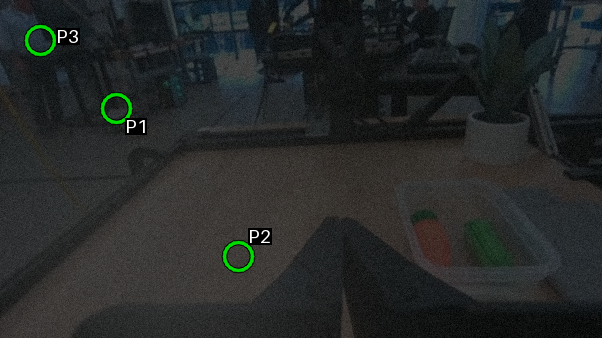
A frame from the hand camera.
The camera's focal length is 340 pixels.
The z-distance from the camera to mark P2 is 40.7 centimetres.
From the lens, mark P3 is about 362.1 centimetres away.
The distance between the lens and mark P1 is 451.9 centimetres.
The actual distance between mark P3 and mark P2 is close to 439.1 centimetres.
